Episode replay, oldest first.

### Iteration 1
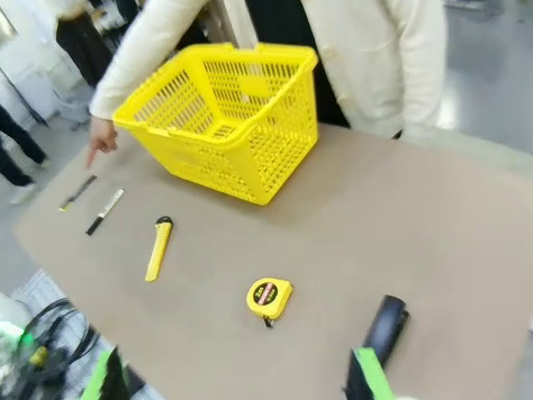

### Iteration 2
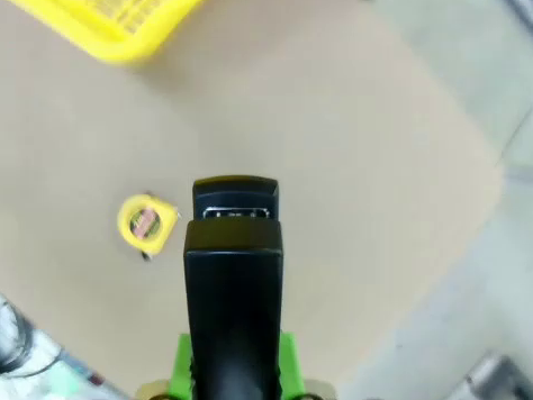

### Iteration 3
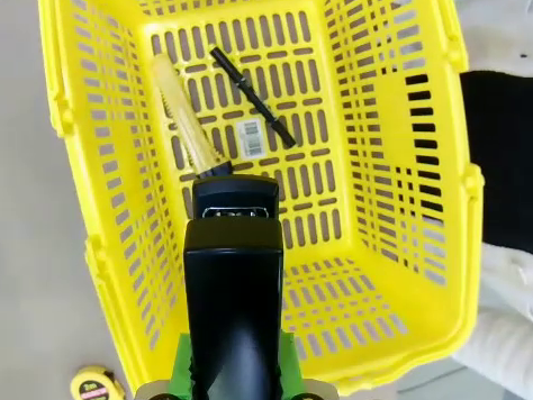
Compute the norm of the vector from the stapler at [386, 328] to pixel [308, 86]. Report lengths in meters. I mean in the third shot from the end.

about 0.404 metres

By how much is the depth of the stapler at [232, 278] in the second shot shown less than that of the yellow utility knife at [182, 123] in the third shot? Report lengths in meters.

0.213 metres

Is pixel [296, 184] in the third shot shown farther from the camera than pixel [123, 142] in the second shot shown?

no

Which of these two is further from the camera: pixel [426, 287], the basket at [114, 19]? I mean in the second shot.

pixel [426, 287]

